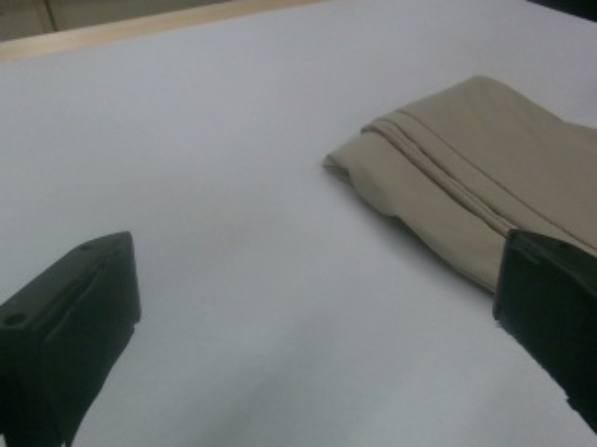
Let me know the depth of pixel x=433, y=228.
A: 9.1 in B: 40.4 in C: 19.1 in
A
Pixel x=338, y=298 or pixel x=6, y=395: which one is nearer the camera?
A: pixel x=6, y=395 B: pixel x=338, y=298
A
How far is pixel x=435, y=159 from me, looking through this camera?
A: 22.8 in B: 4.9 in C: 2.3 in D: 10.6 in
D
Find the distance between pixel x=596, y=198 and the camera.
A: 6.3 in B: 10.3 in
B
